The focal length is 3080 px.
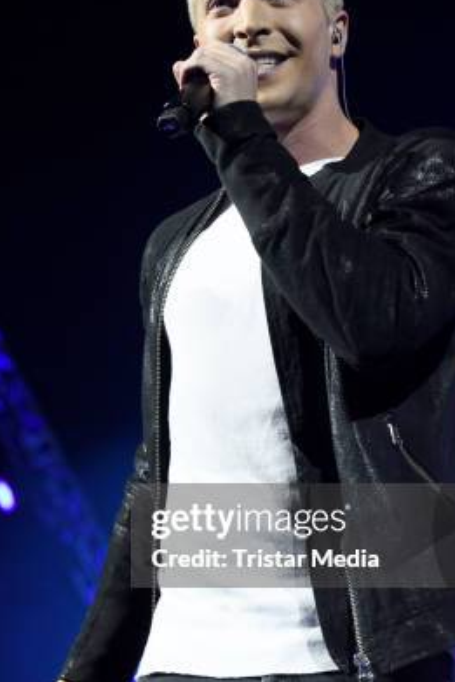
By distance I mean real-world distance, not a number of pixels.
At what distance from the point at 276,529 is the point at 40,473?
744 cm

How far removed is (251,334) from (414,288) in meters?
0.33

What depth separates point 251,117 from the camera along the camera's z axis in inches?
124

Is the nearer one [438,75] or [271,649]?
[271,649]

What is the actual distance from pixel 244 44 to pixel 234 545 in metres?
0.69

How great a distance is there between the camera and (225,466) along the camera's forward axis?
3288 millimetres

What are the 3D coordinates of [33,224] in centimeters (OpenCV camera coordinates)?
(-66, -40, 1049)

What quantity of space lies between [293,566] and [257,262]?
43 cm

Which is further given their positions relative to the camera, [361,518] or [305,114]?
[305,114]

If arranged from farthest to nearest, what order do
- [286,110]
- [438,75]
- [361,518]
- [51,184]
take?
[51,184]
[438,75]
[286,110]
[361,518]

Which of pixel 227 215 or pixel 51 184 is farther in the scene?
pixel 51 184

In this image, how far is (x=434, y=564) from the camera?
9.90ft

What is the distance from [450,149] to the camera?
3311 mm

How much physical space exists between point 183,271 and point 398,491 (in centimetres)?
65

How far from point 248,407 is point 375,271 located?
0.36 metres

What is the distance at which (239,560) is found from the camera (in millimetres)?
3198

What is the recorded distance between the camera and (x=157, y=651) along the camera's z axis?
3295 millimetres

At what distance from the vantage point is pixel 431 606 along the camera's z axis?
2.96m

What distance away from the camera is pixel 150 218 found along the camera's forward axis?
1024 cm

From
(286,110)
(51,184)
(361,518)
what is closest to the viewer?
(361,518)

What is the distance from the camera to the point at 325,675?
2.99 metres

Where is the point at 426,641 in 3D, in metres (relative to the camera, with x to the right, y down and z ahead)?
(0.19, 0.29, 2.93)

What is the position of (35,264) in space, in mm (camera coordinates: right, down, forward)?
(-652, -261, 10475)
